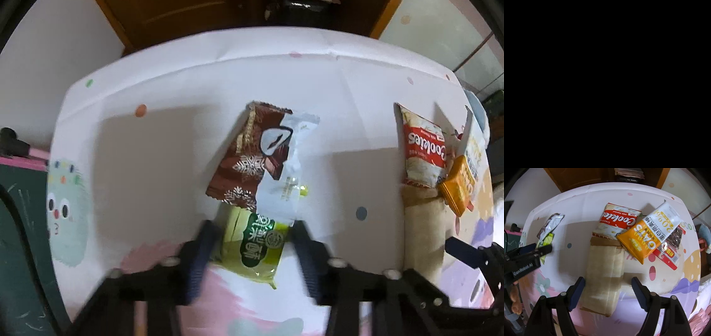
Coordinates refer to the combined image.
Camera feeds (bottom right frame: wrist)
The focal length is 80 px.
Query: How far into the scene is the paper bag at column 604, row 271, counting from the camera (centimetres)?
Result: Roughly 11 centimetres.
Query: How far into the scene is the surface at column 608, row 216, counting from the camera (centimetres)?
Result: Roughly 12 centimetres.
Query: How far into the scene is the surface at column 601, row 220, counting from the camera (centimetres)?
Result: Roughly 12 centimetres.
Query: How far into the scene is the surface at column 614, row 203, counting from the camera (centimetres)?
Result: Roughly 14 centimetres.
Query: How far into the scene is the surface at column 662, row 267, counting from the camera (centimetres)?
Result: Roughly 11 centimetres.
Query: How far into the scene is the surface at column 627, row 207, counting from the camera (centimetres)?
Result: Roughly 13 centimetres.
